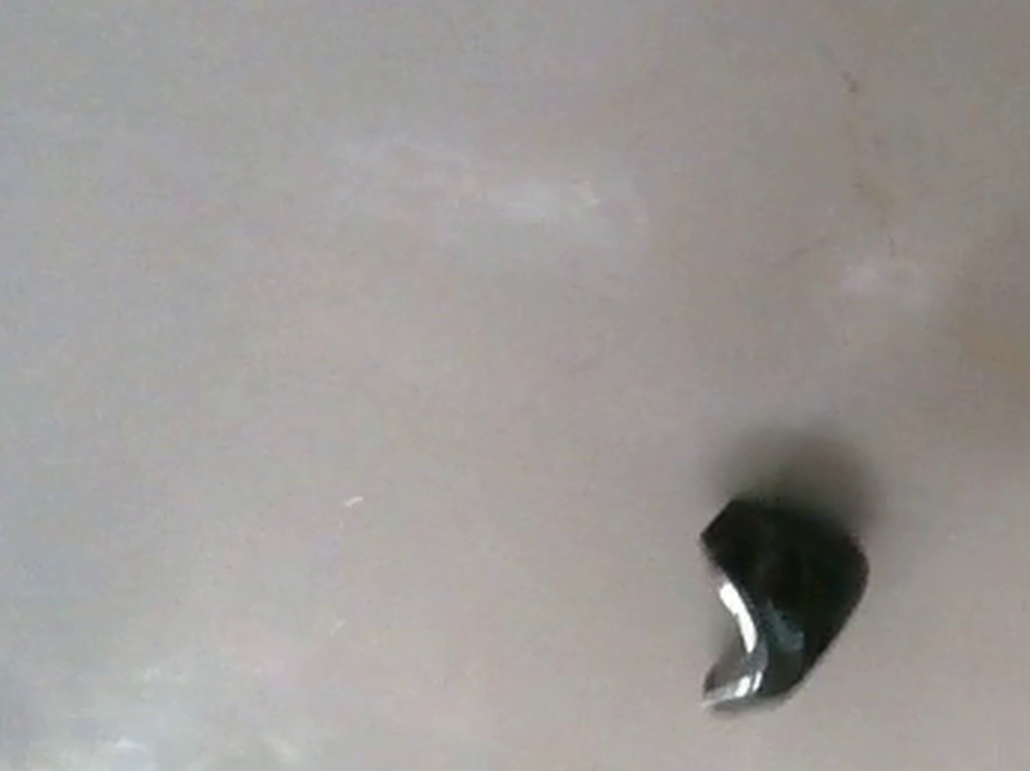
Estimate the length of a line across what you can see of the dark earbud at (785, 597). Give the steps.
Physical size ≈ 1.9 cm
Opposite edges: (783, 498), (787, 694)
Size in the image = √((787 − 783)² + (694 − 498)²) = 196 px
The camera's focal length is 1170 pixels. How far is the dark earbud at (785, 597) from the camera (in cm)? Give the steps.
Distance = focal length × physical size / size in the image = 1170 × 1.9 / 196 = 11.3 cm
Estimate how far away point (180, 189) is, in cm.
11.0
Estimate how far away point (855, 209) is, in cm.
9.6
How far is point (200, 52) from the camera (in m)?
0.101
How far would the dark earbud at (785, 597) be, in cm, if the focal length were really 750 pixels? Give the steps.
Distance = focal length × physical size / size in the image = 750 × 1.9 / 196 = 7.3 cm
